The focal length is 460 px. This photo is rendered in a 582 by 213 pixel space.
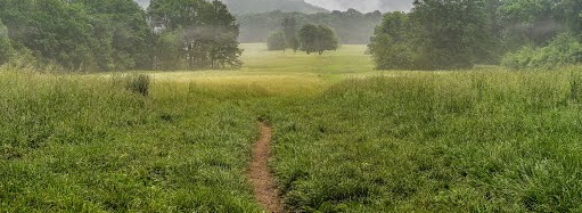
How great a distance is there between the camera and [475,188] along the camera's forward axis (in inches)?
284

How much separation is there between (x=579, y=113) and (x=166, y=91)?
15651 millimetres

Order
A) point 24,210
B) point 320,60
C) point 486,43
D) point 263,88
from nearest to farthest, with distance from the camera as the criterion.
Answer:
point 24,210 → point 263,88 → point 320,60 → point 486,43

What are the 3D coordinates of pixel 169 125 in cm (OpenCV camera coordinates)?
(-346, 53, 1292)

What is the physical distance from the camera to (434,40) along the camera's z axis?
216 ft

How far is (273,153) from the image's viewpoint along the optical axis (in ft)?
34.5

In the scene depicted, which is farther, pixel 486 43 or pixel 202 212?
pixel 486 43

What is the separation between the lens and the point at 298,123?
1414 cm

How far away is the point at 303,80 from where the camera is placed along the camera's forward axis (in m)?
33.3

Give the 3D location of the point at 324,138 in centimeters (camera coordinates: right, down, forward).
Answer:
(81, 78, 1175)

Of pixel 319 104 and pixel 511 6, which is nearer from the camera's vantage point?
pixel 319 104

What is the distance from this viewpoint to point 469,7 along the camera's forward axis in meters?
66.9

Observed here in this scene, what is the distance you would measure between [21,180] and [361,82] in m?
20.7

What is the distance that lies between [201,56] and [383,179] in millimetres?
66870

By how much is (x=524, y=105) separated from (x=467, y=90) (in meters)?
3.29

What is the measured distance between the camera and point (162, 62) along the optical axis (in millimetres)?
73074

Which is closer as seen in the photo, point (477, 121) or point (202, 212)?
point (202, 212)

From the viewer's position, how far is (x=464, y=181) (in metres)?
7.56

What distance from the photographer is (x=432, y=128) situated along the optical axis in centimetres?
1131

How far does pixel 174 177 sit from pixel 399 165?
393 cm

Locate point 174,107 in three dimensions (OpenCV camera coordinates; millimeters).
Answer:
(-4253, 18, 16632)

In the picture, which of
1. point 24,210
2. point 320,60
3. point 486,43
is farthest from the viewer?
point 486,43

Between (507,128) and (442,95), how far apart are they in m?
5.36
